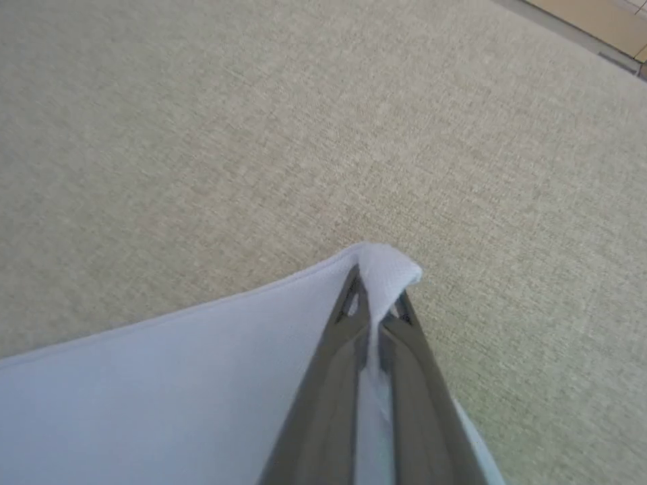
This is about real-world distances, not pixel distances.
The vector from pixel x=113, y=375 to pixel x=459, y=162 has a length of 15.1 centimetres.
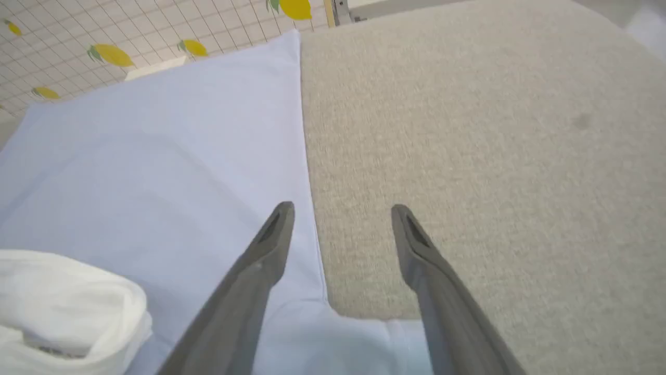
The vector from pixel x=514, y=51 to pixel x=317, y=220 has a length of 24.8 centimetres.
